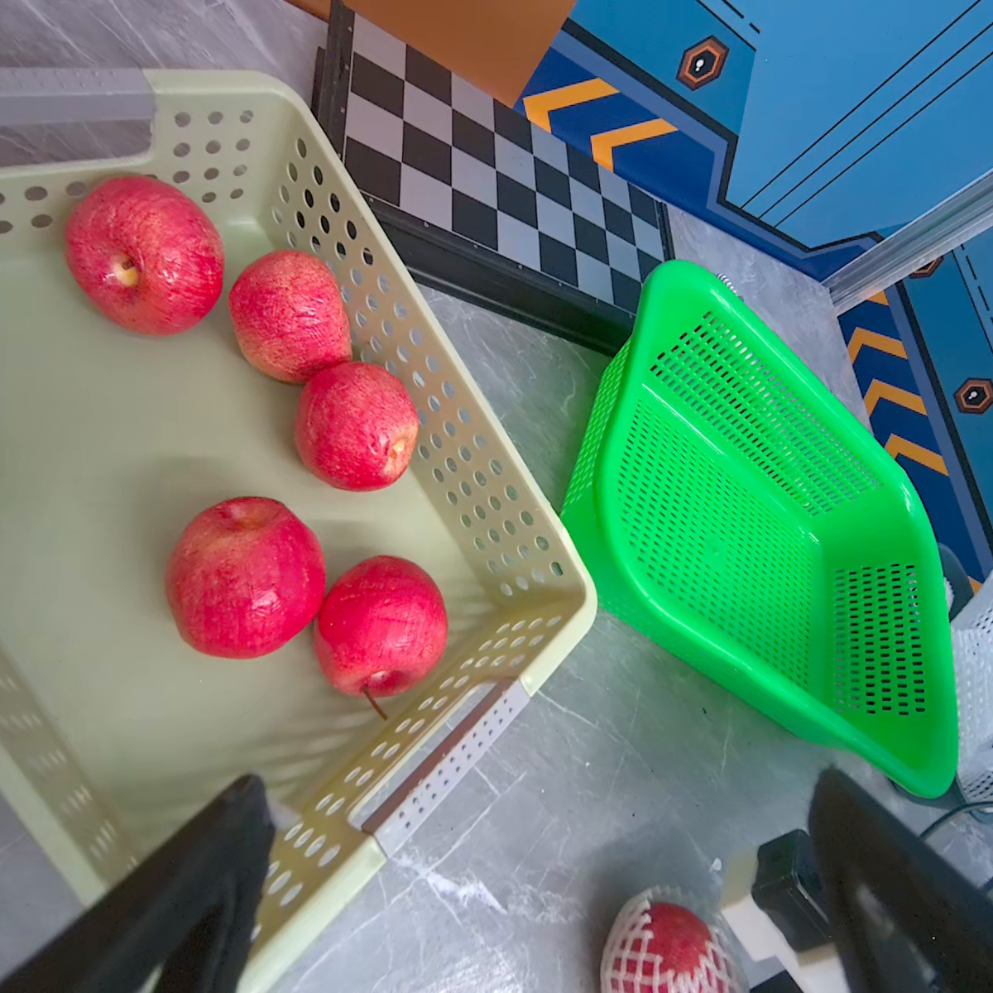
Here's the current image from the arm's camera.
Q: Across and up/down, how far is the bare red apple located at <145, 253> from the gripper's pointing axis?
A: Shift 17.1 cm left and 6.4 cm up.
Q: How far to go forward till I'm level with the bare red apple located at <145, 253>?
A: Around 19.3 cm forward.
